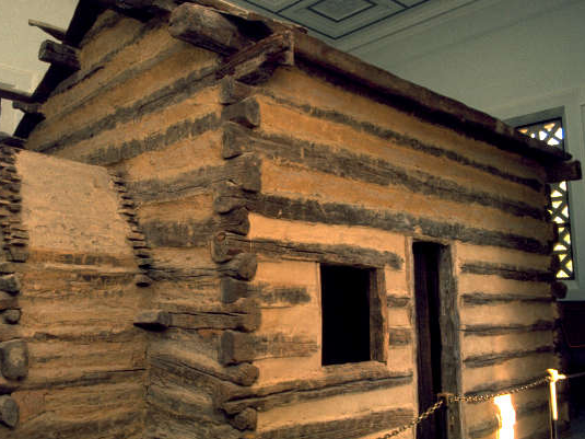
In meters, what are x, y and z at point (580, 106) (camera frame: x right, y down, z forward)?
(4.73, -1.86, 9.70)

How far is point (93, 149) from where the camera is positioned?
238 inches

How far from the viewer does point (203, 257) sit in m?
4.42

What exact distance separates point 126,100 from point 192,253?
2094 mm

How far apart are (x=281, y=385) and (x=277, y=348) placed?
0.29 m

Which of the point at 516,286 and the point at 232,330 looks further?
the point at 516,286

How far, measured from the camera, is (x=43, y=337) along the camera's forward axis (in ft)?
13.4

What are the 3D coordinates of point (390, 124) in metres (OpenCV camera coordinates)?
(0.97, -0.95, 5.68)

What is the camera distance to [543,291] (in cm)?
788

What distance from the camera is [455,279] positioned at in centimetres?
634

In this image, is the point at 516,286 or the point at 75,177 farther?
the point at 516,286

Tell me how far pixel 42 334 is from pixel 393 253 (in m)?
3.25

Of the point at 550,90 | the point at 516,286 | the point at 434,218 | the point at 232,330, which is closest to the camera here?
the point at 232,330

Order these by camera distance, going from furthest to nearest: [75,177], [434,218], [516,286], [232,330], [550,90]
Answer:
[550,90] > [516,286] > [434,218] > [75,177] > [232,330]

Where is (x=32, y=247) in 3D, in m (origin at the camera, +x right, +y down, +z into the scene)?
(-2.00, 0.22, 4.18)

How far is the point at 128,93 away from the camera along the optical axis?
566 centimetres

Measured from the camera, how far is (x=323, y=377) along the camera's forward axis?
467 centimetres

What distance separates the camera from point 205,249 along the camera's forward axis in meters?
4.42

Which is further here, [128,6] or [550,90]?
[550,90]

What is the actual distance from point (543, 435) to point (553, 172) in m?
3.55

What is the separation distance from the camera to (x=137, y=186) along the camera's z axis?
531 centimetres

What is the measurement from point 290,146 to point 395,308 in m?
1.95

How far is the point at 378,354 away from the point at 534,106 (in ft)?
22.4
